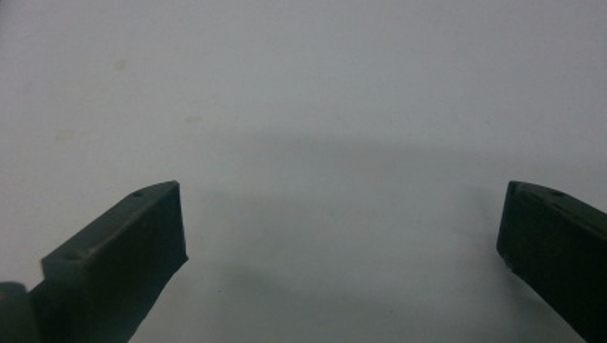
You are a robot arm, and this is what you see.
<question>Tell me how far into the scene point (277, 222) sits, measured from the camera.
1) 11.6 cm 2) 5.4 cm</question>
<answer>1</answer>
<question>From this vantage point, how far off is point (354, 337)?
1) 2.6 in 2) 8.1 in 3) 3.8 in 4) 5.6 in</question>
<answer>3</answer>
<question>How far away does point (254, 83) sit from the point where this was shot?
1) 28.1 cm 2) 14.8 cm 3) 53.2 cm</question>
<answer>2</answer>
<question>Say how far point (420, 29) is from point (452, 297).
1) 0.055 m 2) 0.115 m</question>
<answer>2</answer>
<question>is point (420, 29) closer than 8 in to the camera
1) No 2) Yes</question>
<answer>2</answer>
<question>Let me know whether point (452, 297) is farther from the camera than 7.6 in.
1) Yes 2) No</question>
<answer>2</answer>
